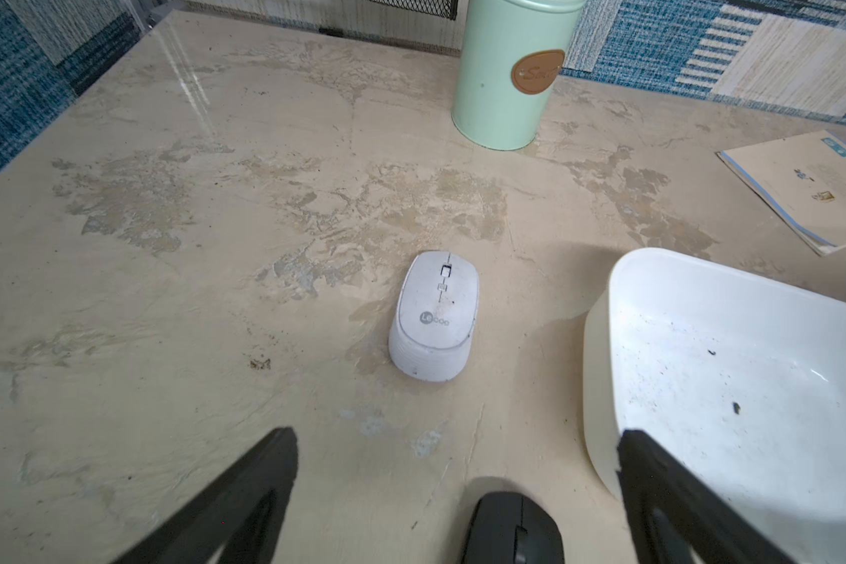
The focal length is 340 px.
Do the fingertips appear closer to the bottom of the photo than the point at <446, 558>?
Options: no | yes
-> no
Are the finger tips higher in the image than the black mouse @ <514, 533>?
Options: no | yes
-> yes
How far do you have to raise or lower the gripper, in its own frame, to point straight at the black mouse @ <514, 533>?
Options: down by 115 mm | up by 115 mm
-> down by 115 mm
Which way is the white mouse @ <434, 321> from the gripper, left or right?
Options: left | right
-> left
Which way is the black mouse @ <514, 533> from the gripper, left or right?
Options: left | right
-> right
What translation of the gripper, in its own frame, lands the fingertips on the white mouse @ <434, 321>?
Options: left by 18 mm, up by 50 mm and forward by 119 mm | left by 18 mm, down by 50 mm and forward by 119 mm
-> left by 18 mm, down by 50 mm and forward by 119 mm
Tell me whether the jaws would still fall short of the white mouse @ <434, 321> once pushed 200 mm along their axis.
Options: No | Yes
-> No
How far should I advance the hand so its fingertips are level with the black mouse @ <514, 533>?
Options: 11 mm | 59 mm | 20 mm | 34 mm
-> 34 mm
